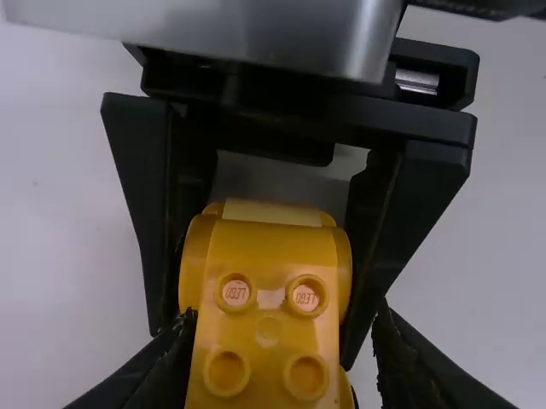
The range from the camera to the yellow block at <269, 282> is 8.4 cm.
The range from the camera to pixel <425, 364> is 6.4 cm.
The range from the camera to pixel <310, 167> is 16.0 cm.
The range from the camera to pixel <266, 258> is 8.7 cm.
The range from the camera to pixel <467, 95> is 9.3 cm.
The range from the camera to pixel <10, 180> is 14.1 cm.
